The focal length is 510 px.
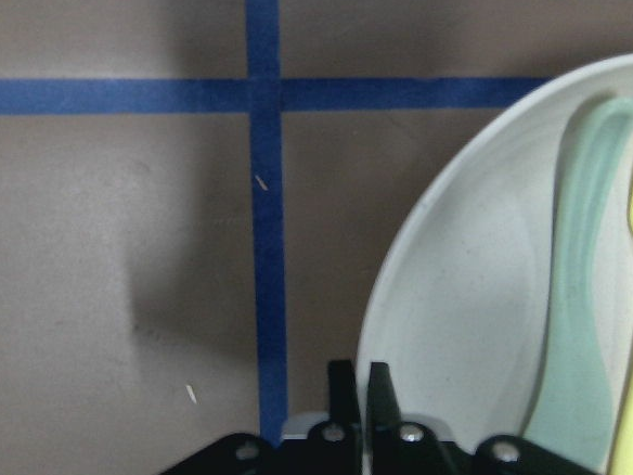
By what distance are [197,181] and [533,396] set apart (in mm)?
146

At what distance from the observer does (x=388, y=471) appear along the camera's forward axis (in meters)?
0.104

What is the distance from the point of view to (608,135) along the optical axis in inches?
6.71

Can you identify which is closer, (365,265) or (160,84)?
(160,84)

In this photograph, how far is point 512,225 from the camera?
0.174 metres

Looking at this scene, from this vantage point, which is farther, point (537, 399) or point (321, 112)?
point (537, 399)

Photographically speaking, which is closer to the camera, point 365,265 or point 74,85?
point 74,85

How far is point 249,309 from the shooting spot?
0.175 metres

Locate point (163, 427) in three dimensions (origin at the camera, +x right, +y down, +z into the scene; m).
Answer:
(-0.054, 0.066, 0.178)

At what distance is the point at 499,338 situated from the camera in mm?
184

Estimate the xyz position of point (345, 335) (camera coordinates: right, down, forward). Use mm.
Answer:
(10, 36, 184)

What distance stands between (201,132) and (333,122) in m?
0.043

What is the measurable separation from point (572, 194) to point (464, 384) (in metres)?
0.077

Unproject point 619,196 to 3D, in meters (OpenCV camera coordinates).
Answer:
(0.107, -0.014, 0.179)

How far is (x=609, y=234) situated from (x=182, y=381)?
16.0 cm

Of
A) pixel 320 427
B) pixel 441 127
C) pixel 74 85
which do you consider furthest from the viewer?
pixel 441 127

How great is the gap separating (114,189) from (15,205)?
2.9 centimetres

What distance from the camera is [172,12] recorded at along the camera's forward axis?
0.493 feet

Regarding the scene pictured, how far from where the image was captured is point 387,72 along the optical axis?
167 millimetres

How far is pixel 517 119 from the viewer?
0.160 metres

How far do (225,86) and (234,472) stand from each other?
0.366 ft

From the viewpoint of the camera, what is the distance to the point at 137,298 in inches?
6.55

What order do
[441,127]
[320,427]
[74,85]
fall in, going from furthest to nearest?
[441,127] → [74,85] → [320,427]
